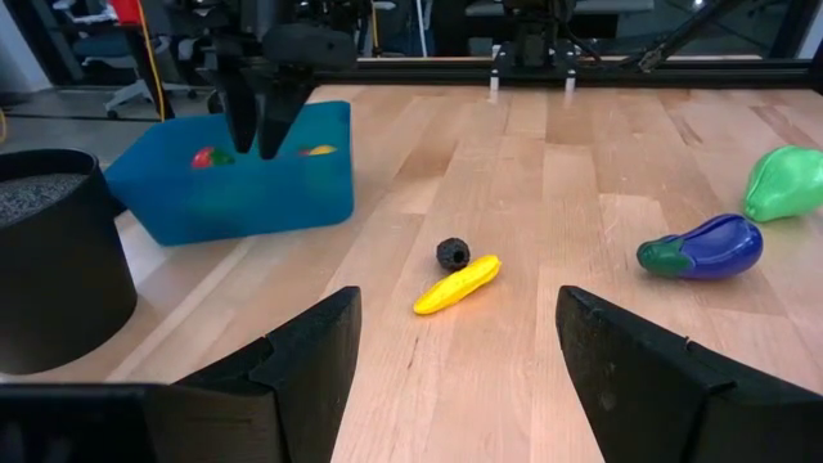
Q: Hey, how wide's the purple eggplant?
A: 1.2 inches
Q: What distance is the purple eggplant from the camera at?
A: 9.7 inches
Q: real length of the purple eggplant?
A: 2.6 inches
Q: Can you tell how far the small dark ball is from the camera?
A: 10.9 inches
